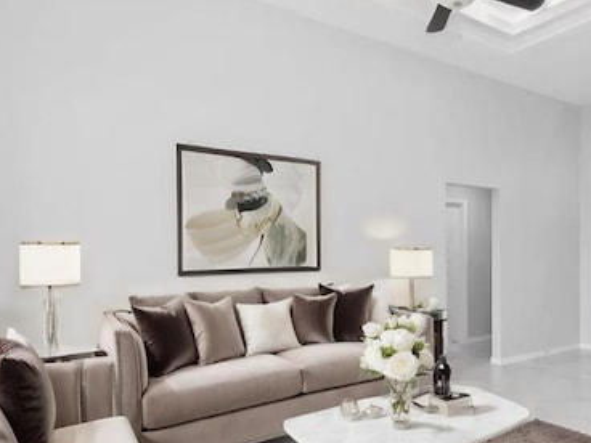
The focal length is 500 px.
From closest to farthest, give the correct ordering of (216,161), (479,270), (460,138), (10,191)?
(10,191)
(216,161)
(460,138)
(479,270)

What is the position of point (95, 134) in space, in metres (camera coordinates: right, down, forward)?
(-1.23, -0.54, 3.43)

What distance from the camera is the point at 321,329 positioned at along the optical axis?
11.9 ft

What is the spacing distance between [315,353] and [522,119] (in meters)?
3.76

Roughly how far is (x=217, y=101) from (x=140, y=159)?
71 centimetres

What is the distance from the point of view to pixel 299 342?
356 cm

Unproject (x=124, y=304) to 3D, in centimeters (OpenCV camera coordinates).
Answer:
(-110, 55, 347)

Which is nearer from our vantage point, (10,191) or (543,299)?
(10,191)

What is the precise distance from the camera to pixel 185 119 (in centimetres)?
369

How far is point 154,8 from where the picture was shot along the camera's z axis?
3622mm

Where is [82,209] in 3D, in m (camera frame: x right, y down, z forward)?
(-1.30, -0.07, 3.37)

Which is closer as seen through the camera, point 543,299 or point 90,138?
point 90,138

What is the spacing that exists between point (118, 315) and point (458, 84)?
12.3 ft

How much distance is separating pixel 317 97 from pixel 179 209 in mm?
1474

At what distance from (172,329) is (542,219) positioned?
14.0ft

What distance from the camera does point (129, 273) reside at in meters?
3.49

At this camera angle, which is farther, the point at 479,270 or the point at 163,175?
the point at 479,270

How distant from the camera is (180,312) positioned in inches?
125

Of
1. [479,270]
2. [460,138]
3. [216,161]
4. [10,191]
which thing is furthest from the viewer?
[479,270]

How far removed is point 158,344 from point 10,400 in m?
1.09

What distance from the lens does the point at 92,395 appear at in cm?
251

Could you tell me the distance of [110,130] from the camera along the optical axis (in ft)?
11.4

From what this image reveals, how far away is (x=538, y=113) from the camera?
5.44 metres
